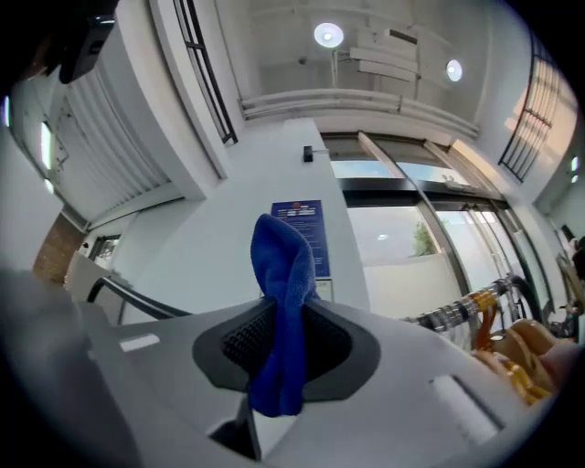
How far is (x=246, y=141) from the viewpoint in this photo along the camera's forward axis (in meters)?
1.746

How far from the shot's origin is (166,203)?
116.2 cm

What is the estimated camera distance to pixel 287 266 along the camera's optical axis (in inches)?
4.29

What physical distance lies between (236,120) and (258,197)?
2.199 m

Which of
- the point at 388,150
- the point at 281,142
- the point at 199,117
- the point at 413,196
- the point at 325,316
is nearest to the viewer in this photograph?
the point at 325,316

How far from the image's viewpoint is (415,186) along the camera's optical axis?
1.120 metres

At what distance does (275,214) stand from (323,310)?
0.733m

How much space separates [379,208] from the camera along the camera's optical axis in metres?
1.201

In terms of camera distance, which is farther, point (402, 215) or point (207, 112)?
point (402, 215)

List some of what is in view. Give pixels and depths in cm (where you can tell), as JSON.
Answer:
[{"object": "pole", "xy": [137, 300]}, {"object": "cloth", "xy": [283, 301], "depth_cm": 9.6}]

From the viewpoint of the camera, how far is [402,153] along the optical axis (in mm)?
2031

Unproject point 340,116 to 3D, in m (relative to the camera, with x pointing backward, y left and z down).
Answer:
(-2.200, -0.976, -2.289)

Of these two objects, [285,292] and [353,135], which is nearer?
[285,292]

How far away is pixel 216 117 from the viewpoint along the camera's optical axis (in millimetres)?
1342

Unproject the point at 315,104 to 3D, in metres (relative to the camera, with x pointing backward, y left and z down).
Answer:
(-2.086, -0.468, -2.439)

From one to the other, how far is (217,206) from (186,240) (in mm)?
334

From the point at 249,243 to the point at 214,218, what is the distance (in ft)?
1.254

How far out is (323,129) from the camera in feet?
7.970
